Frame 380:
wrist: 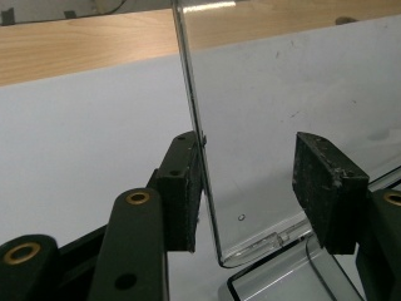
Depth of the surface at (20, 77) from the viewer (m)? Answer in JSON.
{"answer_m": 0.241}
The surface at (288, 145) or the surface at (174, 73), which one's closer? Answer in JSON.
{"answer": "surface at (288, 145)"}
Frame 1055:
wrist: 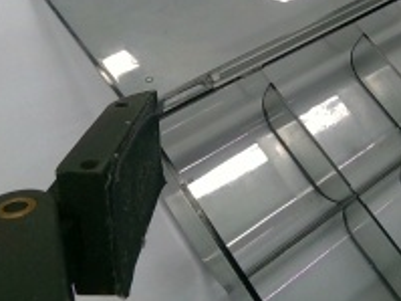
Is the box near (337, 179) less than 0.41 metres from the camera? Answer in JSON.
{"answer": true}
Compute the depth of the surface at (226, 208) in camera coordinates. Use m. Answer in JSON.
{"answer_m": 0.187}
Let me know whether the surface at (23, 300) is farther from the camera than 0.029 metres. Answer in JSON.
{"answer": true}
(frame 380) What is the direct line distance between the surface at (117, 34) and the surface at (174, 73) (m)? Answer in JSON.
{"answer_m": 0.090}
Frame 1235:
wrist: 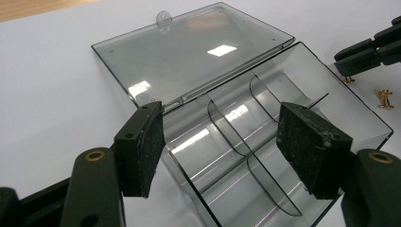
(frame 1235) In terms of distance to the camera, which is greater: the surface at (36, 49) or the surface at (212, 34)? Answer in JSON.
{"answer": "surface at (212, 34)"}
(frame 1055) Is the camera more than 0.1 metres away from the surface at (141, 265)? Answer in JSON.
{"answer": true}
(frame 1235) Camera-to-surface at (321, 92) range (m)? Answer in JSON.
{"answer_m": 0.224}
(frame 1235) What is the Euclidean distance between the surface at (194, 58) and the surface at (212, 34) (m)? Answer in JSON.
{"answer_m": 0.048}
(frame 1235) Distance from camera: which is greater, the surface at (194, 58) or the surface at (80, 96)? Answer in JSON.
{"answer": "surface at (194, 58)"}
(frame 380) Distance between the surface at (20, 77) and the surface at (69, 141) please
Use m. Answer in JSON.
{"answer_m": 0.092}
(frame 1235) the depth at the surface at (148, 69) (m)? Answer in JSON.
{"answer_m": 0.221}
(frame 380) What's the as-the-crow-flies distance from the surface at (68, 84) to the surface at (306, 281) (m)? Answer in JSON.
{"answer_m": 0.223}
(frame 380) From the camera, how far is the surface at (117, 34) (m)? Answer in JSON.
{"answer_m": 0.285}
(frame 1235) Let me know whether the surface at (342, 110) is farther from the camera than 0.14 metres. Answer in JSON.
{"answer": true}
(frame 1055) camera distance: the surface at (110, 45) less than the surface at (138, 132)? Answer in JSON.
{"answer": false}
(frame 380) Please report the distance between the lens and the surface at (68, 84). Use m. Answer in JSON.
{"answer_m": 0.226}
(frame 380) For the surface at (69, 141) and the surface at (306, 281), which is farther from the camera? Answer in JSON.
{"answer": "surface at (69, 141)"}
